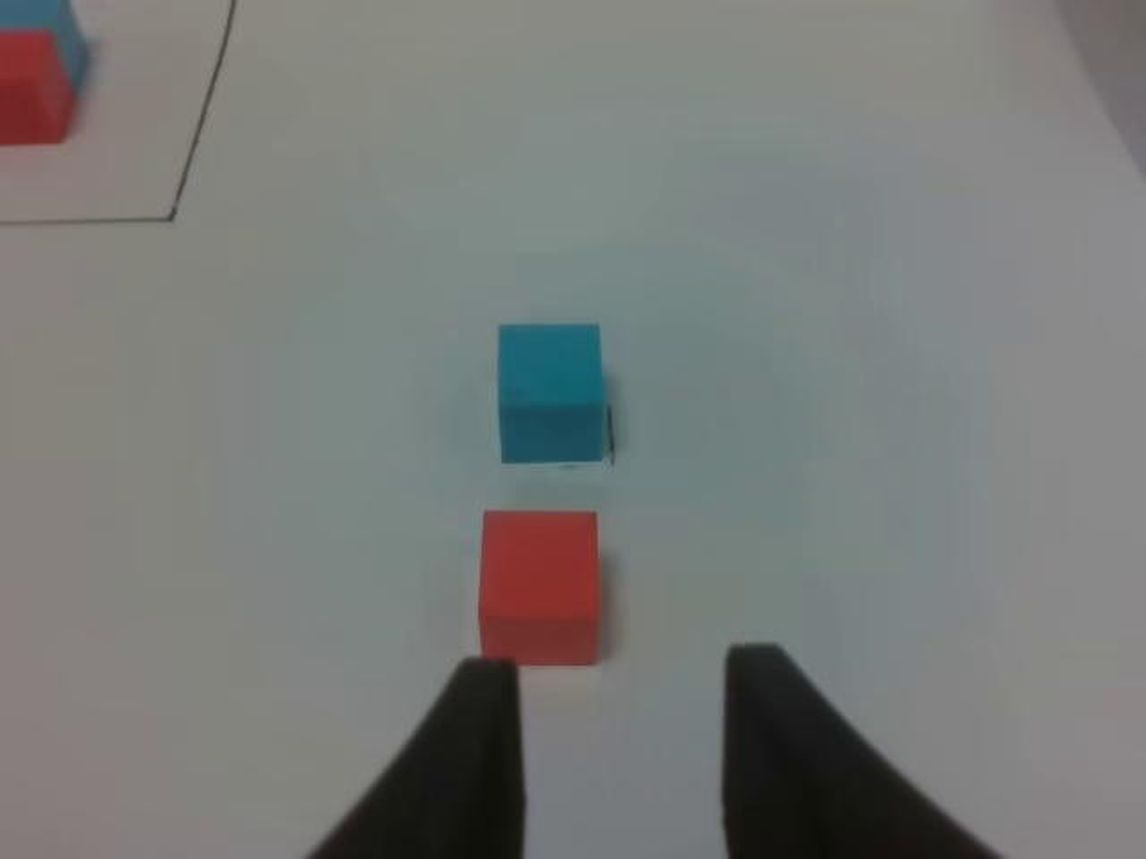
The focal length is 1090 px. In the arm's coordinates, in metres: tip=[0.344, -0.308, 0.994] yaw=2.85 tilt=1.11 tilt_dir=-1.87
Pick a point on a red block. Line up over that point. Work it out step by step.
Red block: pixel (539, 607)
Going straight down, the gripper lands: below the picture
Error right in the picture ≈ -0.004 m
Error up in the picture ≈ 0.136 m
Picture right, in the arm's axes = (cos(yaw), sin(yaw)) = (cos(2.85), sin(2.85)) = (-0.958, 0.287)
Picture up, in the arm's axes = (-sin(yaw), cos(yaw)) = (-0.287, -0.958)
Move = error right × picture right + error up × picture up = -0.004 × (-0.958, 0.287) + 0.136 × (-0.287, -0.958) = (-0.035, -0.131) m
New position = tip + move = (0.344, -0.308) + (-0.035, -0.131) = (0.309, -0.439) m
Distance to move = √((-0.035)² + (-0.131)²) = 0.136 m
Lined up already (within 0.02 m)? 0.136 ≥ 0.02, so no
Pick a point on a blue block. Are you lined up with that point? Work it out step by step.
Blue block: pixel (550, 374)
Going straight down, the gripper lands: below the picture
Error right in the picture ≈ 0.000 m
Error up in the picture ≈ 0.236 m
Picture right, in the arm's axes = (cos(yaw), sin(yaw)) = (cos(2.85), sin(2.85)) = (-0.958, 0.287)
Picture up, in the arm's axes = (-sin(yaw), cos(yaw)) = (-0.287, -0.958)
Move = error right × picture right + error up × picture up = 0.000 × (-0.958, 0.287) + 0.236 × (-0.287, -0.958) = (-0.068, -0.226) m
New position = tip + move = (0.344, -0.308) + (-0.068, -0.226) = (0.276, -0.534) m
Distance to move = √((-0.068)² + (-0.226)²) = 0.236 m
Lined up (within 0.02 m)? 0.236 ≥ 0.02, so no
